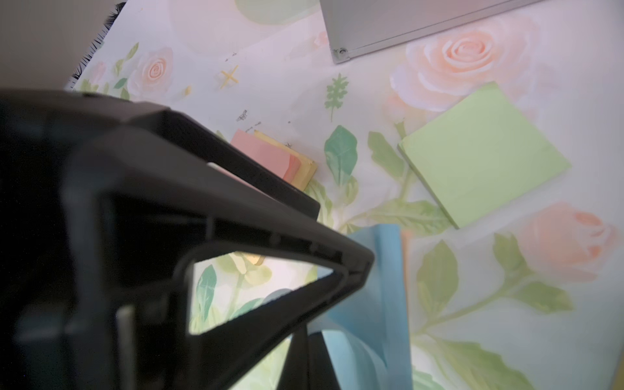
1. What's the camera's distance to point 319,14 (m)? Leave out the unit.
0.247
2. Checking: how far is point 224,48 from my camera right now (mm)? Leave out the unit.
286
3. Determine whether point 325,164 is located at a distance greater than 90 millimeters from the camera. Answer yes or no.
Yes
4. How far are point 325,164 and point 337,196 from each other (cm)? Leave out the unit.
3.2
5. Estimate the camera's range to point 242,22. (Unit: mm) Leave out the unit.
285
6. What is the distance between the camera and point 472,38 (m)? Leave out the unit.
0.189
